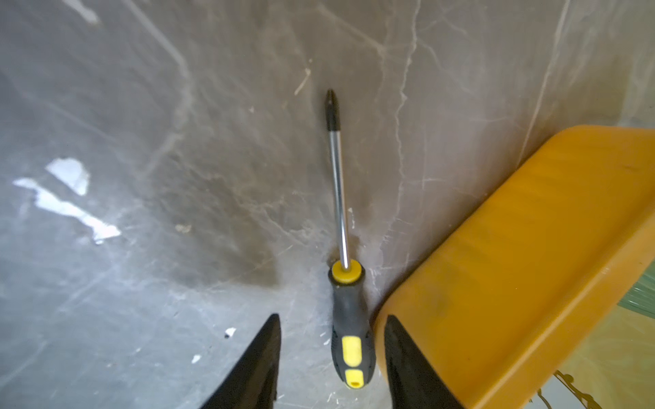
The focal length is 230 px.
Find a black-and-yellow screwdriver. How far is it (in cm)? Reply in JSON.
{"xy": [353, 350], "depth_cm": 12.0}
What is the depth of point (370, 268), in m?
0.13
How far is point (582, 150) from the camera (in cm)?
13.8
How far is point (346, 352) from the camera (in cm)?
12.0
